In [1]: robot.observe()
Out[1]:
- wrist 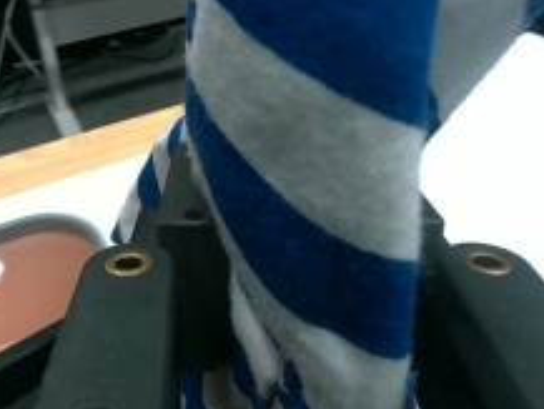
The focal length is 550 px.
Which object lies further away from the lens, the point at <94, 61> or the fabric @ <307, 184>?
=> The point at <94, 61> lies farther out.
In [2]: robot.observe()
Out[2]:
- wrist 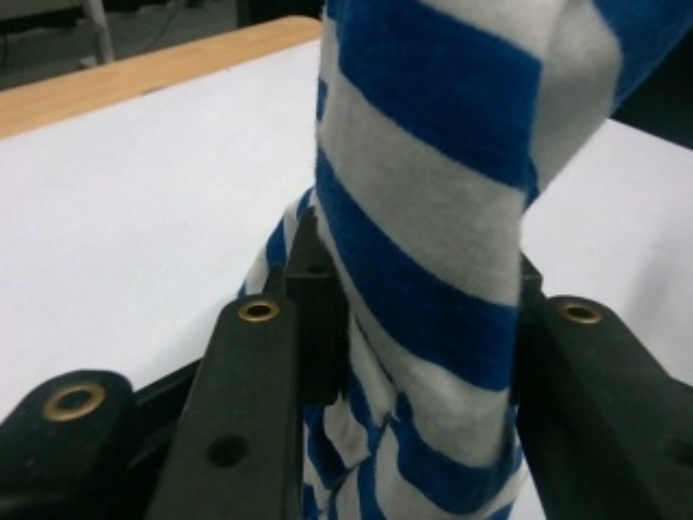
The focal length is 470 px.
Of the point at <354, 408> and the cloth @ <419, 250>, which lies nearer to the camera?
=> That would be the cloth @ <419, 250>.
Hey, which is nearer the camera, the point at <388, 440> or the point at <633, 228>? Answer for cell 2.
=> The point at <388, 440> is nearer.
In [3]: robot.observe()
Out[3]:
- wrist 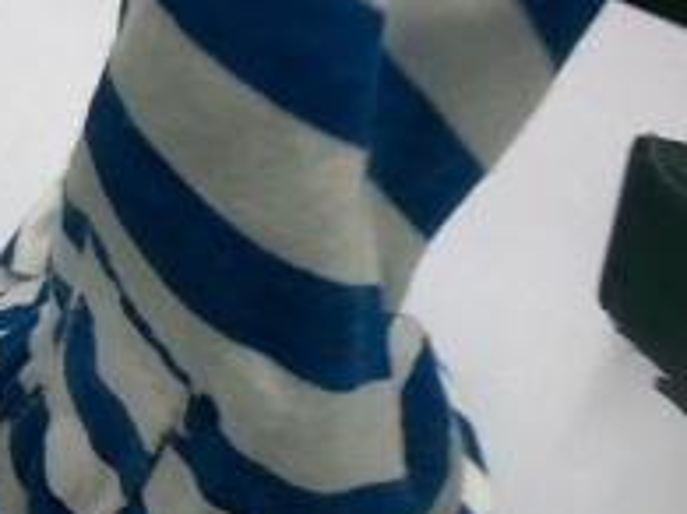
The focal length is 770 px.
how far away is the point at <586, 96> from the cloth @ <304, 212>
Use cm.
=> About 32.8 cm.
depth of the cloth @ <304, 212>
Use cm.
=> It's 6.4 cm away.
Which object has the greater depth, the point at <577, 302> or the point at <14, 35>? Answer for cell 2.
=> The point at <14, 35> is further away.
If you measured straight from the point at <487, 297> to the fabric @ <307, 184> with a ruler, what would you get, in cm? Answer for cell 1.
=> Straight line: 3.0 cm.
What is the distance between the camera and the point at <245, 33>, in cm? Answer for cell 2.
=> Somewhere near 50.9 cm.
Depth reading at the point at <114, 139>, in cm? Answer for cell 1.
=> It's roughly 56.1 cm from the lens.
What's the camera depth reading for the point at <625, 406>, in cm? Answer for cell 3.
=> Estimated at 24.8 cm.
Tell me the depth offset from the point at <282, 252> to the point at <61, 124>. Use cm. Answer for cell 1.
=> About 176.8 cm further away.
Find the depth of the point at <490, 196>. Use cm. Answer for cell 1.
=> Estimated at 48.1 cm.
